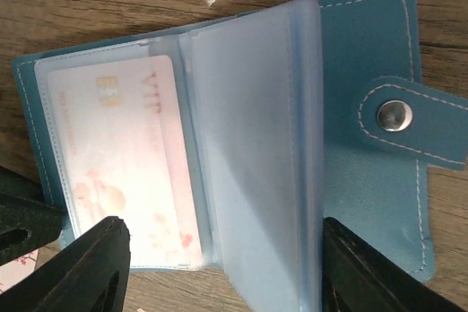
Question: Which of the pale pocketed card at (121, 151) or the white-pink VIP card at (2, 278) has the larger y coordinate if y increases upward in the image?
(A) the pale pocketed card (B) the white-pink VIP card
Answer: A

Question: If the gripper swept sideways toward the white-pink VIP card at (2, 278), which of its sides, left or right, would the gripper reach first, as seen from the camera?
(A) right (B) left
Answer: A

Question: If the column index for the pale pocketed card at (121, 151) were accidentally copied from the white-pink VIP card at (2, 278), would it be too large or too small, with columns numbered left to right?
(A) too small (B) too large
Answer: A

